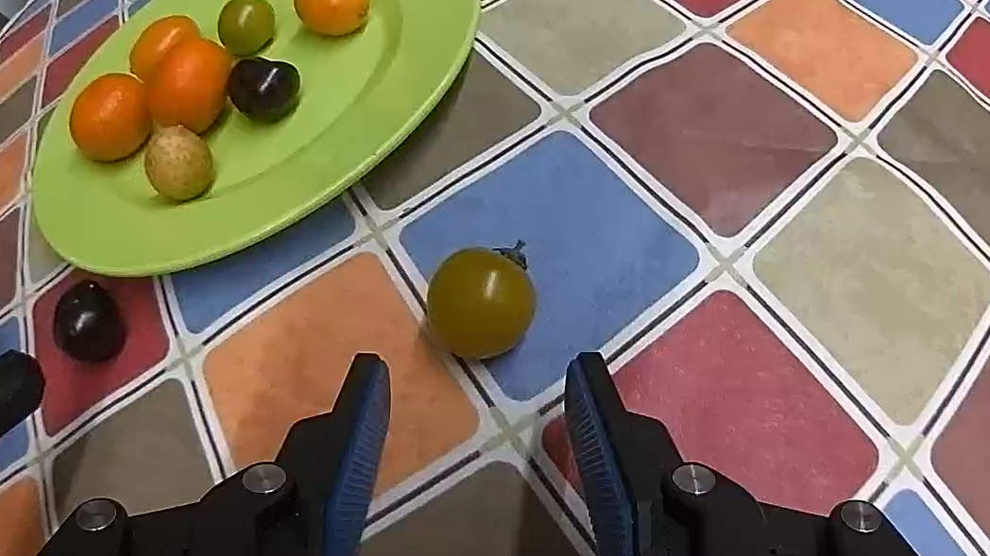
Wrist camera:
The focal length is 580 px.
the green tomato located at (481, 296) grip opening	0.03 m
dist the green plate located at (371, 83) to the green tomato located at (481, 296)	0.11 m
